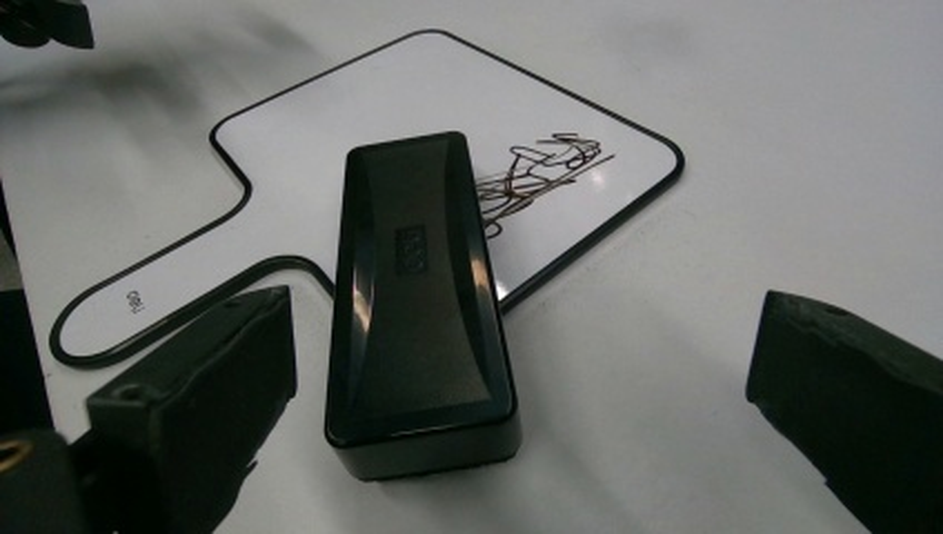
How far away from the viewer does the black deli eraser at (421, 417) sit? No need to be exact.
I'd estimate 12 centimeters.
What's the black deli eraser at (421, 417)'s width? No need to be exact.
Best guess: 5 centimeters.
